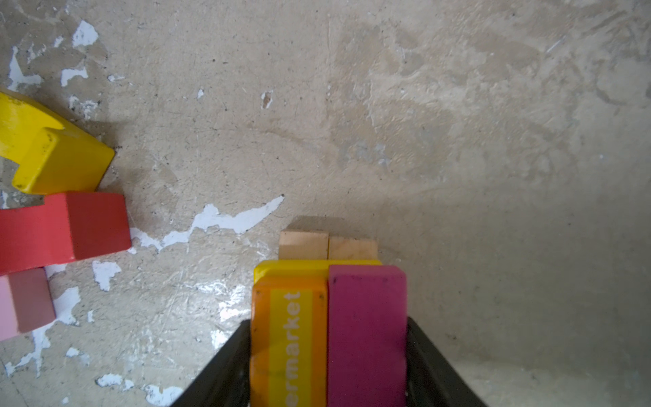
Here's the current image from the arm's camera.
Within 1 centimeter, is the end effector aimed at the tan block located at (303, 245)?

No.

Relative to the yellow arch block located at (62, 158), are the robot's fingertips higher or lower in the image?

Lower.

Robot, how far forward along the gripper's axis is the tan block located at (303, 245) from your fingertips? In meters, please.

0.032 meters.

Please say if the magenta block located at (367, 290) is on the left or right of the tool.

Right.

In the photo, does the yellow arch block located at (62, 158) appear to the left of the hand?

Yes.

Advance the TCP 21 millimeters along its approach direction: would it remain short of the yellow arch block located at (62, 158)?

Yes.

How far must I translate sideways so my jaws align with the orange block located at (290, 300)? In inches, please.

0.5 inches left.

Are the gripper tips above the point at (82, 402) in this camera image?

Yes.

